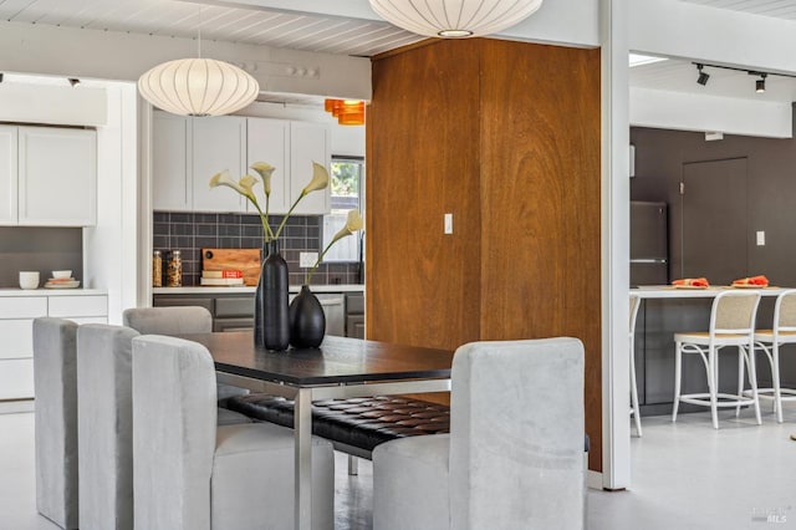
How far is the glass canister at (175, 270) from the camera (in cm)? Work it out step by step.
Edges: (174, 249), (174, 287)
True size ≈ 29.9 cm
Size in the image = 287 - 249 = 38 px
Focal length ≈ 1030 px
Distance from the camera = focal length · true size / size in the image = 1030 · 29.9 / 38 = 810.4 cm
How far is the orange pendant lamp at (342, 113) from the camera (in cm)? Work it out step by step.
Edges: (324, 109), (365, 112)
True size ≈ 27.0 cm
Size in the image = √((365 - 324)² + (112 - 109)²) = 41 px
Distance from the camera = focal length · true size / size in the image = 1030 · 27.0 / 41 = 678.3 cm
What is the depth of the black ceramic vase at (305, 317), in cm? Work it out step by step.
Edges: (306, 285), (308, 349)
True size ≈ 26.2 cm
Size in the image = √((308 - 306)² + (349 - 285)²) = 64 px
Distance from the camera = focal length · true size / size in the image = 1030 · 26.2 / 64 = 421.7 cm
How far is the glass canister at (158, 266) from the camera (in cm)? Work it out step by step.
Edges: (157, 249), (157, 287)
True size ≈ 29.7 cm
Size in the image = 287 - 249 = 38 px
Distance from the camera = focal length · true size / size in the image = 1030 · 29.7 / 38 = 805.0 cm
